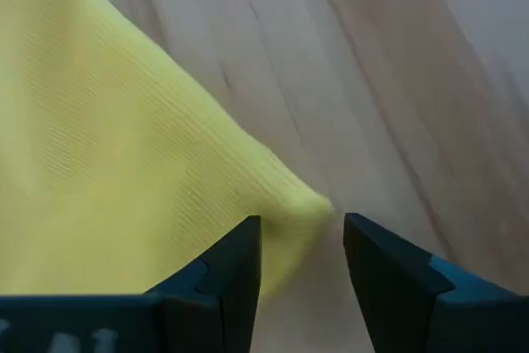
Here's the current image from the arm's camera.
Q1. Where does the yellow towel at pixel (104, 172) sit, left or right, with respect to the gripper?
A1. The yellow towel at pixel (104, 172)? left.

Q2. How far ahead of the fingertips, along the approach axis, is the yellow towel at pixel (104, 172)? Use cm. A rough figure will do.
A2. I'd say 4 cm.

